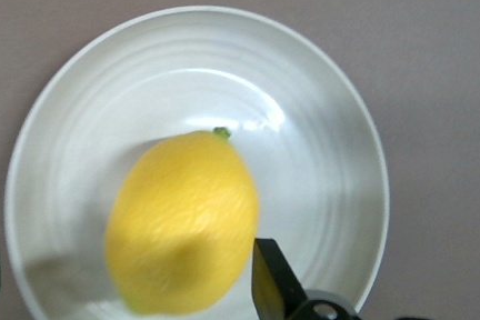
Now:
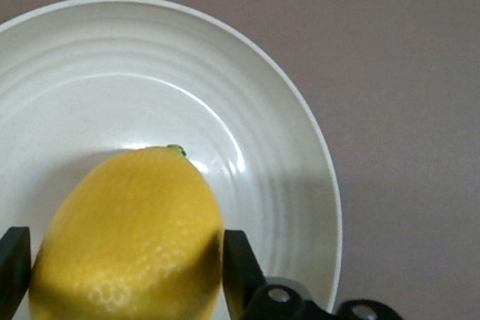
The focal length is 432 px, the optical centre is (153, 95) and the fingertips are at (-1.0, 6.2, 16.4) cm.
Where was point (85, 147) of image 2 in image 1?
[154, 137]
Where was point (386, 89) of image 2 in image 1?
[411, 27]
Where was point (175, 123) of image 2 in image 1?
[223, 101]
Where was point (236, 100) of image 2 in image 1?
[270, 70]
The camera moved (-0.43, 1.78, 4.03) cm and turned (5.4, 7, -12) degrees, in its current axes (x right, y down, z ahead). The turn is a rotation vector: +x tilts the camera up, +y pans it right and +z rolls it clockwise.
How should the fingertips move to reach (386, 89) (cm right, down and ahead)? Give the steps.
Match in image 1: (411, 27)
Lens distortion: small
Without the rotation = (411, 27) rotated by (-5.4, -7, 12) degrees = (347, 117)
Parallax in x = 347 - 386 = -39 px
Pixels from centre = 347 - 153 = 194 px
Depth = (focal length * move right - pixels from centre * move ahead) / parallax = (432 * (-0.43) - 194 * 4.03) / (-39) = (-185.76 - 781.82) / (-39) = -967.58 / (-39) = 24.8 cm
Right of the camera = (x - centre x) * depth / focal length = (386 - 153) * 24.8 / 432 = 13.4 cm
Down from the camera = (y - centre y) * depth / focal length = (89 - 95) * 24.8 / 432 = -0.3 cm
Offset = (right, down, depth) - fingertips = (13.4, -0.3, 24.8) - (-1.0, 6.2, 16.4) = (14.4, -6.5, 8.4) cm
Between the fingers? no
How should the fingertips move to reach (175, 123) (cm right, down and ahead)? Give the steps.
Match in image 1: (223, 101)
Lens distortion: small
Without the rotation = (223, 101) rotated by (-5.4, -7, 12) degrees = (163, 150)
Parallax in y = 150 - 123 = 27 px
Pixels from centre = 150 - 95 = 55 px
Depth = (focal length * move down - pixels from centre * move ahead) / parallax = (432 * 1.78 - 55 * 4.03) / 27 = (768.96 - 221.65) / 27 = 547.31 / 27 = 20.3 cm
Right of the camera = (x - centre x) * depth / focal length = (175 - 153) * 20.3 / 432 = 1.0 cm
Down from the camera = (y - centre y) * depth / focal length = (123 - 95) * 20.3 / 432 = 1.3 cm
Offset = (right, down, depth) - fingertips = (1.0, 1.3, 20.3) - (-1.0, 6.2, 16.4) = (2.0, -4.9, 3.9) cm
Between the fingers? no
